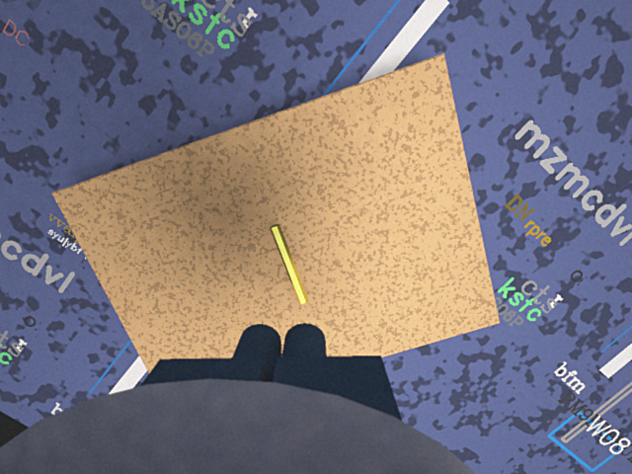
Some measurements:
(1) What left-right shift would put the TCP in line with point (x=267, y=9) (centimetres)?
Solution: left: 1.3
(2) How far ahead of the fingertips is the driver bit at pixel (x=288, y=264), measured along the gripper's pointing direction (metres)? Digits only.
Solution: 0.065
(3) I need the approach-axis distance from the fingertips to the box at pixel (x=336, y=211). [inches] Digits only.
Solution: 2.7
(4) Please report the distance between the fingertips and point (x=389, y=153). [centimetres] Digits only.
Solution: 9.9
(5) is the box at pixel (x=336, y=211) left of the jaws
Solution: No
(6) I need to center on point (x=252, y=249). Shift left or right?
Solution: left
